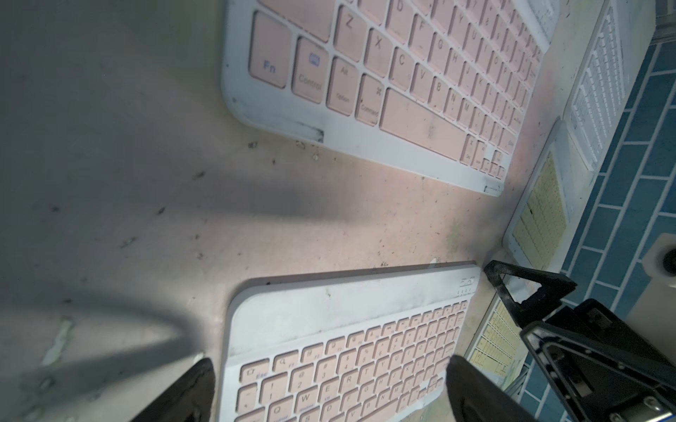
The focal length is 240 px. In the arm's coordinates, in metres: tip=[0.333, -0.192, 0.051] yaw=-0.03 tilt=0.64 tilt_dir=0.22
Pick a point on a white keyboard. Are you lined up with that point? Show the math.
White keyboard: at (402, 82)
Where the gripper would land if it went straight down: (292, 312)
Error right in the image: about 0.065 m
Error up in the image: about 0.104 m
Image right, in the arm's axes = (cos(yaw), sin(yaw)) = (cos(-0.03), sin(-0.03)) = (1.000, -0.030)
Image up, in the arm's axes = (-sin(yaw), cos(yaw)) = (0.030, 1.000)
Move = error right * image right + error up * image up = 0.065 * (1.000, -0.030) + 0.104 * (0.030, 1.000) = (0.068, 0.102) m
Goal = tip + move = (0.333, -0.192) + (0.068, 0.102) = (0.401, -0.090) m
Length of the move = sqrt(0.068^2 + 0.102^2) = 0.123 m
Lined up (within 0.02 m)? 0.123 >= 0.02, so no
